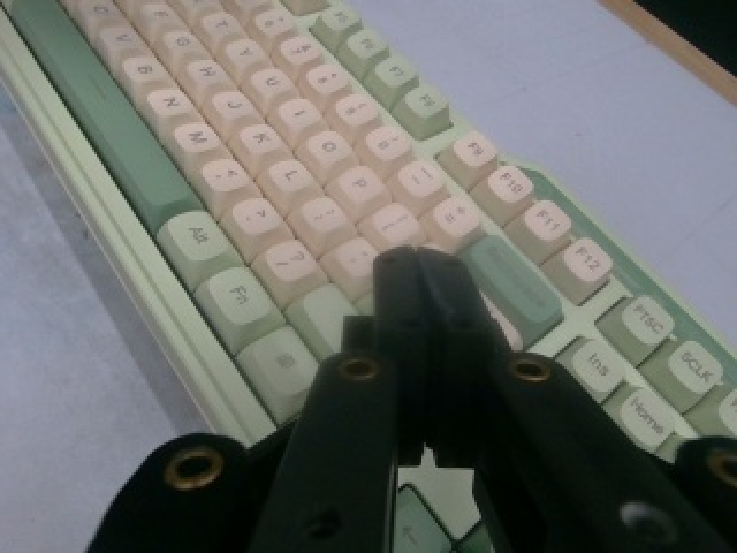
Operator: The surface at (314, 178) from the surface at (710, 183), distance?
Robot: Around 242 millimeters
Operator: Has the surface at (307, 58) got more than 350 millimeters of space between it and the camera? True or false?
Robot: False
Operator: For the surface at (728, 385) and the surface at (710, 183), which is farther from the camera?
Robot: The surface at (710, 183)
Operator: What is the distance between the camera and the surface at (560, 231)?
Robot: Around 170 millimeters
